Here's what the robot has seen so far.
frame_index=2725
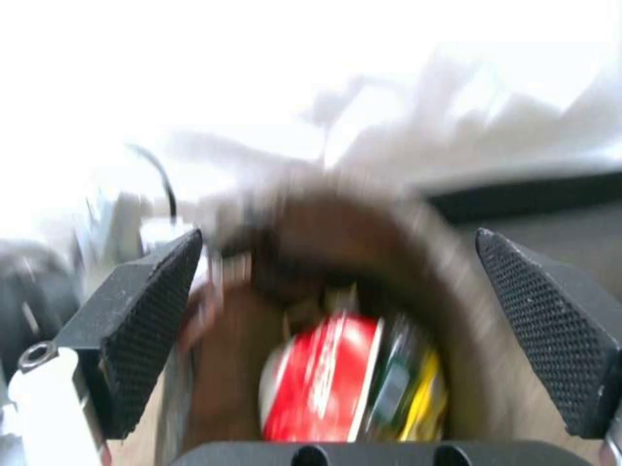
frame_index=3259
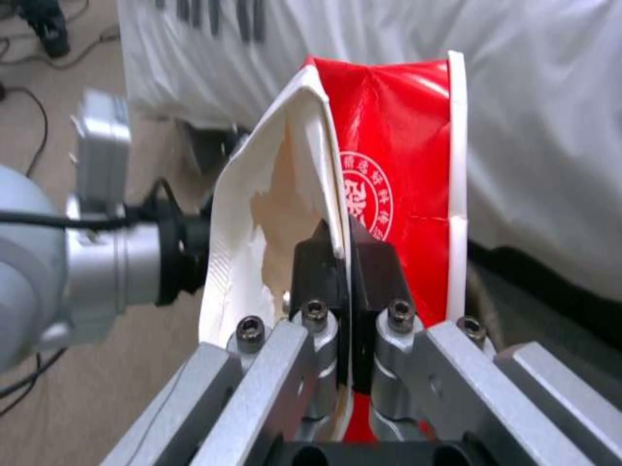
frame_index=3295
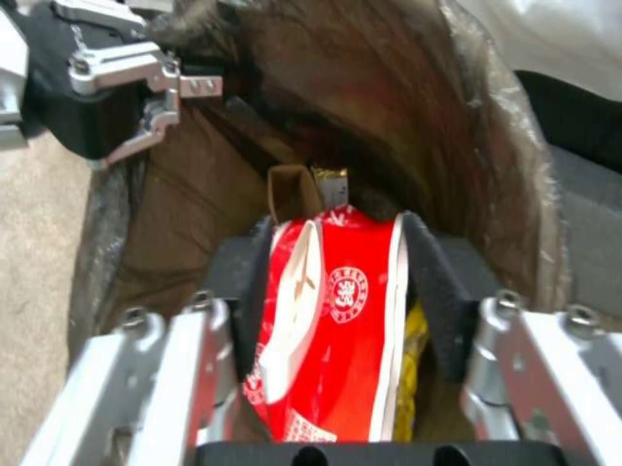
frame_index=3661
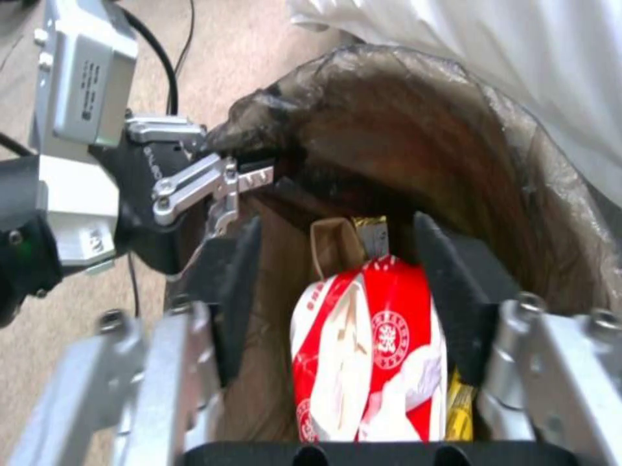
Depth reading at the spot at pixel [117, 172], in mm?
The camera sees the spot at pixel [117, 172] at a depth of 154 millimetres.
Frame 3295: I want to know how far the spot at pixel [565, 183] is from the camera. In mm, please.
The estimated depth of the spot at pixel [565, 183] from the camera is 306 millimetres.
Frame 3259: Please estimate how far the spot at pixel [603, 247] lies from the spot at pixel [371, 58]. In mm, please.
The actual distance between the spot at pixel [603, 247] and the spot at pixel [371, 58] is close to 173 millimetres.
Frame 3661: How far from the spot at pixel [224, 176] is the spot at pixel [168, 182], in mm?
The direct distance between the spot at pixel [168, 182] and the spot at pixel [224, 176] works out to 29 millimetres.
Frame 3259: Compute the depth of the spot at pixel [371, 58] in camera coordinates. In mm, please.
The spot at pixel [371, 58] has a depth from the camera of 222 millimetres.
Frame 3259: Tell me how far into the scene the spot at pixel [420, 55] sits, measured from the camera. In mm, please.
Along the camera's viewing axis, the spot at pixel [420, 55] is 207 millimetres out.
